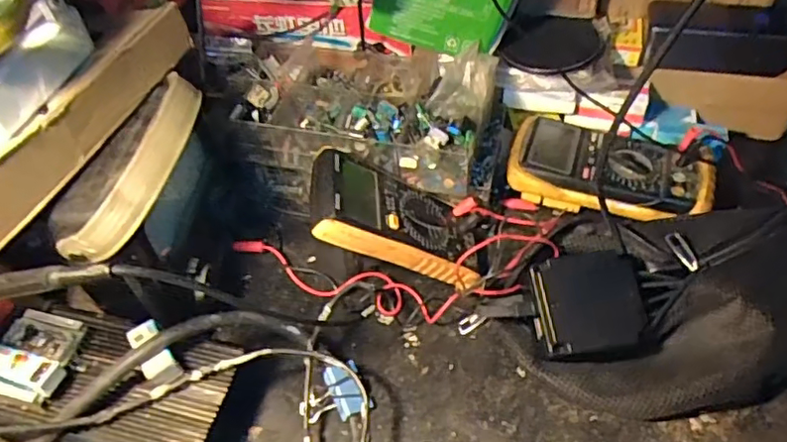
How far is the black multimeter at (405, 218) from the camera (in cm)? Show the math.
Opposite edges: (308, 201), (475, 259)
True size ≈ 15.1 cm
Size in the image = √((475 - 308)² + (259 - 201)²) = 177 px
Focal length ≈ 590 px
Depth = focal length × true size / size in the image = 590 × 15.1 / 177 = 50.3 cm
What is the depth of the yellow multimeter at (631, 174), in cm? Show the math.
Opposite edges: (510, 152), (713, 204)
True size ≈ 20.4 cm
Size in the image = √((713 - 510)² + (204 - 152)²) = 210 px
Depth = focal length × true size / size in the image = 590 × 20.4 / 210 = 57.3 cm
